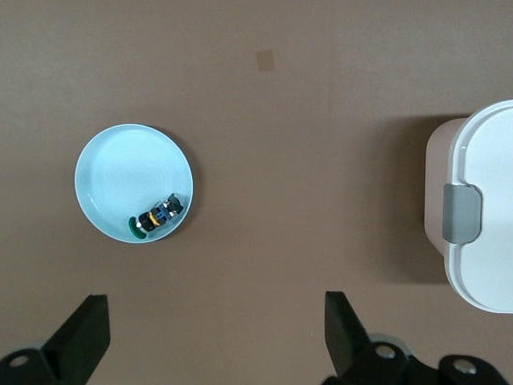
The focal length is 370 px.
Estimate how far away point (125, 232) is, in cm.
57.3
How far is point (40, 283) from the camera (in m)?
0.610
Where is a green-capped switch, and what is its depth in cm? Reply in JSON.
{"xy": [156, 215], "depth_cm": 53.9}
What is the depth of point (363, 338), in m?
0.115
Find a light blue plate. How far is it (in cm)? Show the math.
Position in the image: (115, 176)
Endpoints: (74, 183), (193, 183)
Apparent size = 193 − 74 = 119 px
Physical size ≈ 18.6 cm
Depth = focal length × physical size / apparent size = 370 × 18.6 / 119 = 57.8 cm
